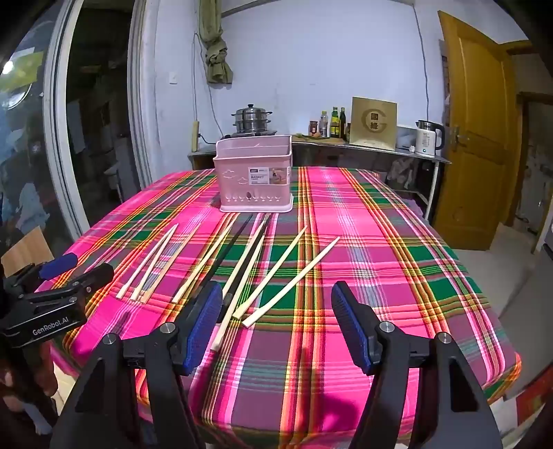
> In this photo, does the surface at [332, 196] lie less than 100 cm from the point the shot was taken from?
Yes
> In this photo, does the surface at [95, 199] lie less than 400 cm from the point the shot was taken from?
Yes
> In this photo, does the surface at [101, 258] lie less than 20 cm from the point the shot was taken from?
No
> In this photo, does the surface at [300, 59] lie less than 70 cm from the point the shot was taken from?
No
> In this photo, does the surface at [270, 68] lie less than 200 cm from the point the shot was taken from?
Yes
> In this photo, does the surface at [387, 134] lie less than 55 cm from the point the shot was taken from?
No
